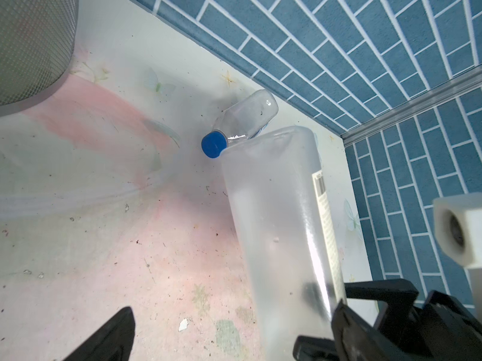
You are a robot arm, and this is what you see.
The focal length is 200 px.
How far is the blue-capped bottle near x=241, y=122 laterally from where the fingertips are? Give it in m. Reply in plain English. The side-to-side move that centers the gripper on the blue-capped bottle near x=241, y=122 is 0.016m right.
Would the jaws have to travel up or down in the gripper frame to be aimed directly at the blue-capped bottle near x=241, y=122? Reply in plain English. In the gripper frame, the vertical direction toward the blue-capped bottle near x=241, y=122 is up.
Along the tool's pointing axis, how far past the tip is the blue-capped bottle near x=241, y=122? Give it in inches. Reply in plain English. Measured along the approach axis, the fingertips are short of the blue-capped bottle near x=241, y=122 by 9.5in.
